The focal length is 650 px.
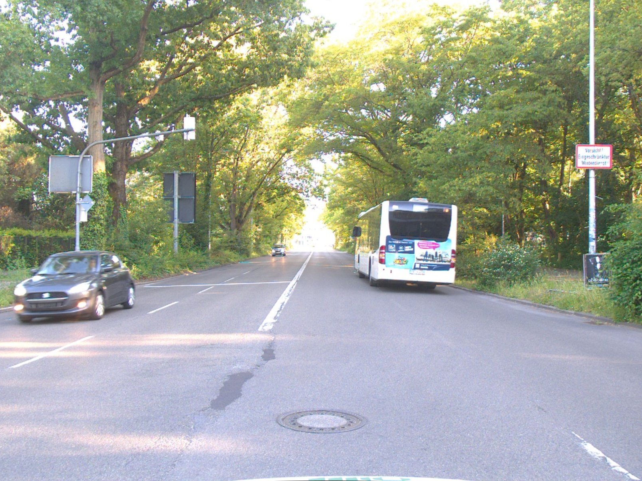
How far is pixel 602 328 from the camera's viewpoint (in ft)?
41.3

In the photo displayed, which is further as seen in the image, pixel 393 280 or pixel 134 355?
pixel 393 280

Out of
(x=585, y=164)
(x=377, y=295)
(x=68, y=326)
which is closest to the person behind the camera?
(x=68, y=326)

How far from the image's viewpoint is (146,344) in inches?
402

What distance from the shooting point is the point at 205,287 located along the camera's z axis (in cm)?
2381

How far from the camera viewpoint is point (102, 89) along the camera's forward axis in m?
26.0

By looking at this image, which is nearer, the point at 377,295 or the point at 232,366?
the point at 232,366

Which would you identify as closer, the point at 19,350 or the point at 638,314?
the point at 19,350

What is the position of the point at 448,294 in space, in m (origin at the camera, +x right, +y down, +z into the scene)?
(4.13, 1.68, 20.96)

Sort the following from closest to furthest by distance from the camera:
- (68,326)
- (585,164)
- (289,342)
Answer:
1. (289,342)
2. (68,326)
3. (585,164)

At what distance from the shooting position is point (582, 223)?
37194mm

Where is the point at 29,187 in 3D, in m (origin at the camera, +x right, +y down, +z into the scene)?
(-21.85, -3.79, 48.63)

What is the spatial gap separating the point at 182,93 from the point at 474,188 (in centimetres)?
1429

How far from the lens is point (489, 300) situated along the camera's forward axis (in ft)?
63.3

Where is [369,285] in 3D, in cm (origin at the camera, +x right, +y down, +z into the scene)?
(183, 160, 2428)

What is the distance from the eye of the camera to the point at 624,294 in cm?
1326

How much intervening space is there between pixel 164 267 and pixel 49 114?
28.0 ft

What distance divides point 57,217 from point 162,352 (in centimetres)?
4372

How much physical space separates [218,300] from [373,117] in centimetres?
2996

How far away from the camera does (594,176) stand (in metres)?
32.3

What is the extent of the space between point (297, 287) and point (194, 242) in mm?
22368

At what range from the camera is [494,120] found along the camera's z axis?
27.3 meters

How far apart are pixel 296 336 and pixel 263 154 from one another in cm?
5806
